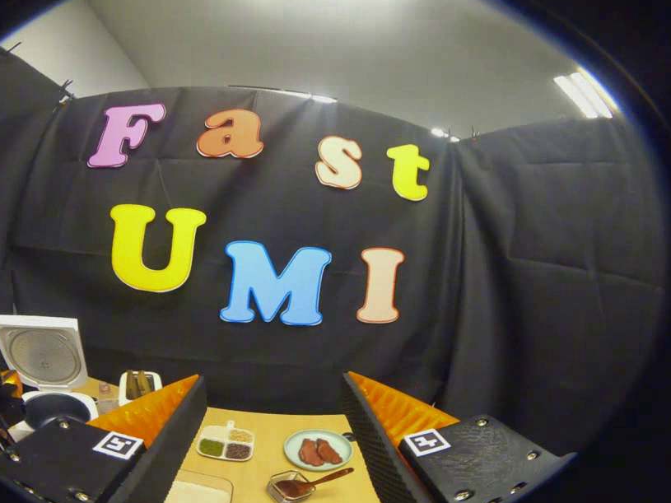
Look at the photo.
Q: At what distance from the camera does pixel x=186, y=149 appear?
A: approx. 74.1 cm
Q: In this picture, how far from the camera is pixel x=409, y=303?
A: approx. 99.7 cm
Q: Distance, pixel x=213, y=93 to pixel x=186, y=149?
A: approx. 31.6 cm
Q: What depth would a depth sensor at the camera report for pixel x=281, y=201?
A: approx. 85.8 cm
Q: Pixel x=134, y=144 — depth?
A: approx. 65.3 cm
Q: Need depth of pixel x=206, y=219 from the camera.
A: approx. 76.7 cm
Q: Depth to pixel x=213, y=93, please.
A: approx. 78.1 cm
